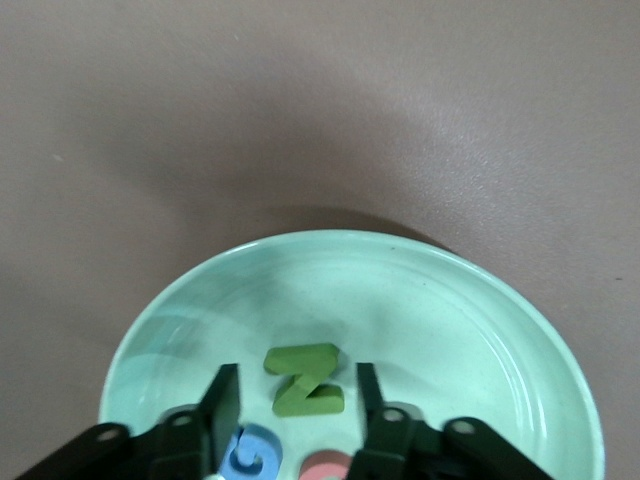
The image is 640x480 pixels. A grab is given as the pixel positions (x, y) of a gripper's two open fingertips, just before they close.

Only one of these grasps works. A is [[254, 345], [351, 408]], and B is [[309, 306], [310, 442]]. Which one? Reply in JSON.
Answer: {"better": "B", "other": "slips"}

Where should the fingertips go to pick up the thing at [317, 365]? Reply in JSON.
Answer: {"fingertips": [[299, 334], [308, 418]]}

